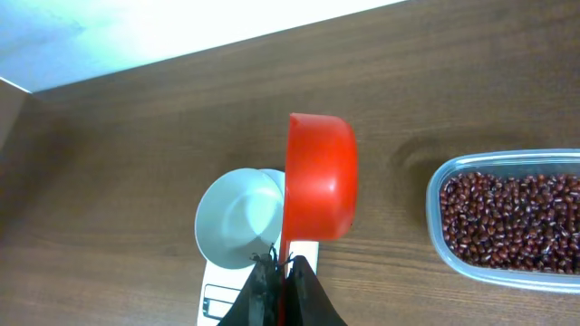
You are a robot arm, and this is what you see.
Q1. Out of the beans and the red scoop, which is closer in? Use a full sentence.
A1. Out of the beans and the red scoop, closest to the camera is the red scoop.

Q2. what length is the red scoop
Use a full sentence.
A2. The overall length of the red scoop works out to 43 millimetres.

